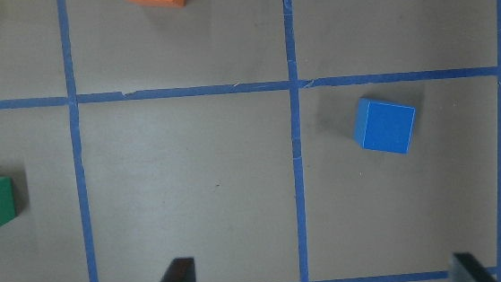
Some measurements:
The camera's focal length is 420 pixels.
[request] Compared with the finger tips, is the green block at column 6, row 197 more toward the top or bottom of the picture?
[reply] top
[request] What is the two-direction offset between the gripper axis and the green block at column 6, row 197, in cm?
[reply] left by 32.2cm; down by 6.5cm
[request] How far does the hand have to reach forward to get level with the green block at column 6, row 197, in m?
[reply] approximately 0.287m
